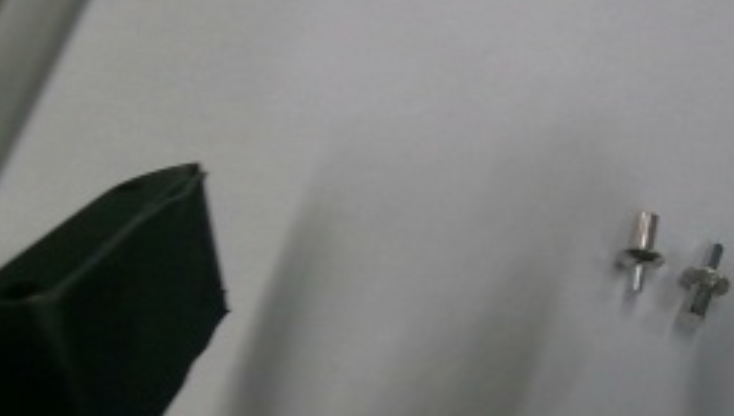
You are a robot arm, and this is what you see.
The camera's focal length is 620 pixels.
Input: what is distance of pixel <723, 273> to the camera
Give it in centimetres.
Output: 12.1 centimetres
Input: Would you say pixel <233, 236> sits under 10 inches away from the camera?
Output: yep
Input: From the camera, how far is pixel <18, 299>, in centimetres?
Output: 6.7 centimetres
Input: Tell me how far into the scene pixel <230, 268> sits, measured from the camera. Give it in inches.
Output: 5.1 inches
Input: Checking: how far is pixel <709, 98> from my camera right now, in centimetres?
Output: 12.8 centimetres
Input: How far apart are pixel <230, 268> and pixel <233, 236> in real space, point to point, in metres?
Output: 0.006 metres
